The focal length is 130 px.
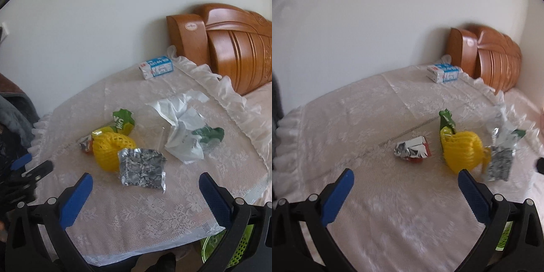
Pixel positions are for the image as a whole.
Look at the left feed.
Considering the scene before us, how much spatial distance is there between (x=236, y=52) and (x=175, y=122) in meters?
0.594

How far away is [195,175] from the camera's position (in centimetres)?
20.2

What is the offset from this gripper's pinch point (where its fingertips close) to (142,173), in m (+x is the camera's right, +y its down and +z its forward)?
(0.000, 0.027, 0.088)

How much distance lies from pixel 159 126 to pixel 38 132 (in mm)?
495

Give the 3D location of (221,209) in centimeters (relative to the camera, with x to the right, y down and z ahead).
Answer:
(5.5, 4.8, 6.0)

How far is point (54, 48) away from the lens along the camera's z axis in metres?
0.348

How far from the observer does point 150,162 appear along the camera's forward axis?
0.206 m

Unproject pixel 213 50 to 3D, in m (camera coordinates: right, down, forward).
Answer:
(0.316, -0.363, 0.380)

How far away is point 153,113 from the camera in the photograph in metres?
0.308

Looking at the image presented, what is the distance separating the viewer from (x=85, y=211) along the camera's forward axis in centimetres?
22.2

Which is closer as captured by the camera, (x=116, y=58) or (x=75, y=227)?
(x=75, y=227)

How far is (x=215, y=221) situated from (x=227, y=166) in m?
0.103

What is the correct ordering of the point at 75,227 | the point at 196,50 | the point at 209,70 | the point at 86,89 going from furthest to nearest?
the point at 86,89
the point at 196,50
the point at 209,70
the point at 75,227

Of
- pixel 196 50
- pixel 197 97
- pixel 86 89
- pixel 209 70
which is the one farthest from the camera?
pixel 86 89

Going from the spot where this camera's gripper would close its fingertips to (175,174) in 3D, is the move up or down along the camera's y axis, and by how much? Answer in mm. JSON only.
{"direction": "down", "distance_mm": 30}

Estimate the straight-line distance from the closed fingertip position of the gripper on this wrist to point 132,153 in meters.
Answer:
0.087

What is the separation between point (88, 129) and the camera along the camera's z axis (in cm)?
34.9

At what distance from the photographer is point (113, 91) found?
417 mm

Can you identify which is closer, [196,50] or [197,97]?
[197,97]

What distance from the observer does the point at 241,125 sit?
213 millimetres

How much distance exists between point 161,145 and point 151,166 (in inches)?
2.53

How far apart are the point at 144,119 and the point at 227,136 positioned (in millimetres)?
192

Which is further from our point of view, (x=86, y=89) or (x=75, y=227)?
(x=86, y=89)

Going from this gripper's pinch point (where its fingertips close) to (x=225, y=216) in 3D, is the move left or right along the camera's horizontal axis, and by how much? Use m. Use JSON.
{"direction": "right", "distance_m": 0.044}

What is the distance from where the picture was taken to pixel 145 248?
15.7 centimetres

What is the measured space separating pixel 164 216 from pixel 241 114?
0.272m

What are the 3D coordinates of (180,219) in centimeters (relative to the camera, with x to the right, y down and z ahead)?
(7.0, 13.6, 16.9)
